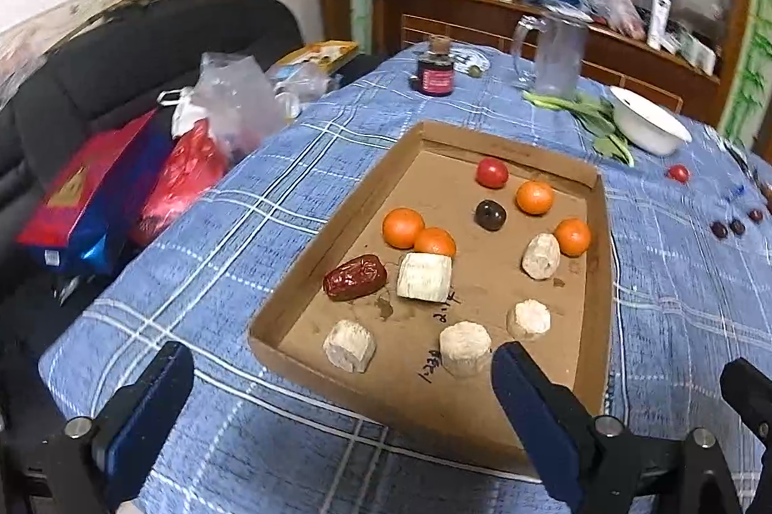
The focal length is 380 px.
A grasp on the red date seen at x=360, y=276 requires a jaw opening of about 26 mm.
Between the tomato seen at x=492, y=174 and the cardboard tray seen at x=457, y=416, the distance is 235 mm.
